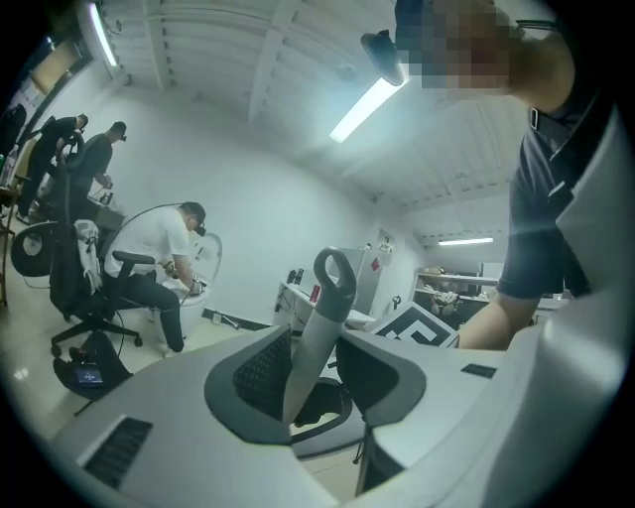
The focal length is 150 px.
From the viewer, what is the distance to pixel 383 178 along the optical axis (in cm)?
234.3

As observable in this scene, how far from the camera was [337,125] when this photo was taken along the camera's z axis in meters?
1.308

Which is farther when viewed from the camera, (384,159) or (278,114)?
(384,159)

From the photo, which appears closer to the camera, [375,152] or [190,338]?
[190,338]

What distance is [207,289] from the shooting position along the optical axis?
1.256 metres

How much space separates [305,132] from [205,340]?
2.904 metres

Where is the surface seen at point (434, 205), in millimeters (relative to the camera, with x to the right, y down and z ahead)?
(2203, -779, 2206)

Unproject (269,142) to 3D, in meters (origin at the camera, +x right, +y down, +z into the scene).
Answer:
(-0.634, -1.592, 1.910)

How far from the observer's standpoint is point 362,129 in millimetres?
1607

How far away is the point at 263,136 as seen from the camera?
187.0 centimetres

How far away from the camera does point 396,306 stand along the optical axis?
268.3 cm

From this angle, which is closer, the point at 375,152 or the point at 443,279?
the point at 375,152

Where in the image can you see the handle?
(320, 317)

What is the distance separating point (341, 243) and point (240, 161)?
1.930 meters

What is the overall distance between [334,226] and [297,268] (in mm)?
895

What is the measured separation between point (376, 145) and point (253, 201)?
1.829 meters

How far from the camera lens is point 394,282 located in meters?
2.779

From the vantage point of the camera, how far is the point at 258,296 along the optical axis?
71.76 inches
